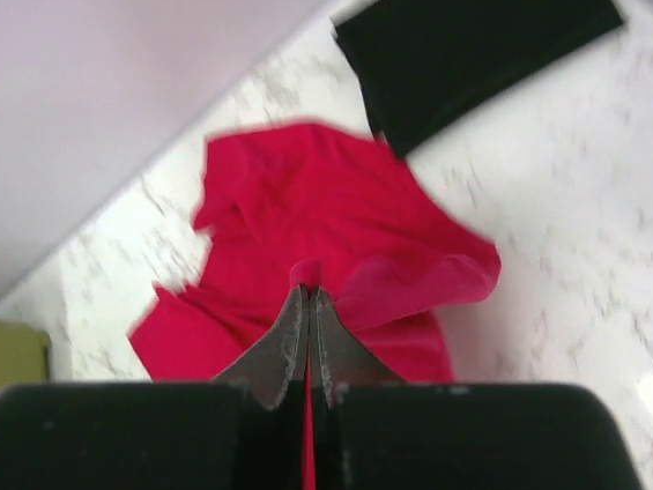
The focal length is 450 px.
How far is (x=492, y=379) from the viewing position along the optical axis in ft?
1.287

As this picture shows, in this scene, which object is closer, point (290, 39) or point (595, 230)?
point (595, 230)

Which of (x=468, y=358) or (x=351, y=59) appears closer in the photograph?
(x=468, y=358)

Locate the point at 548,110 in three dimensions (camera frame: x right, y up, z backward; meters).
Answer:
(0.204, 0.124, -0.416)

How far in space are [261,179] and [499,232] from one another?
0.277 meters

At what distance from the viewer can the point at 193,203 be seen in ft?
2.105

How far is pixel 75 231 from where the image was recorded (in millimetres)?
788

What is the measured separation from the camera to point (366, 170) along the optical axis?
19.47 inches

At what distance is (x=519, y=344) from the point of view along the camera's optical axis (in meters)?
0.387

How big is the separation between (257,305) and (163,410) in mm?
514

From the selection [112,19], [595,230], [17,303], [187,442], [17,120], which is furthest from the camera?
[17,303]

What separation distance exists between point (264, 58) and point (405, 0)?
0.706ft

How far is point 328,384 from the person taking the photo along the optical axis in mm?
75

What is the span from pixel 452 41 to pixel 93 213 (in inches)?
24.94

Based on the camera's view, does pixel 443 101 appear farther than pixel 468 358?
Yes

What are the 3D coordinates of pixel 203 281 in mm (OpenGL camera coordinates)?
(-161, -48, -591)

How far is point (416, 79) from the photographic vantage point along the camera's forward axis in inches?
18.56

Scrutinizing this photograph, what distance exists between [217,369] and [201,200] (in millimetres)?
234

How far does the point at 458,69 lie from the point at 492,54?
1.34 inches

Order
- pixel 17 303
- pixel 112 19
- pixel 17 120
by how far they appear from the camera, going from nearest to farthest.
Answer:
pixel 112 19 < pixel 17 120 < pixel 17 303

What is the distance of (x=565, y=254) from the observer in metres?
0.384

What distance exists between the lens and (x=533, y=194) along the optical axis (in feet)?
1.335

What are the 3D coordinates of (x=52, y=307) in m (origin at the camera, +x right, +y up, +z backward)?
(-0.479, -0.110, -0.773)
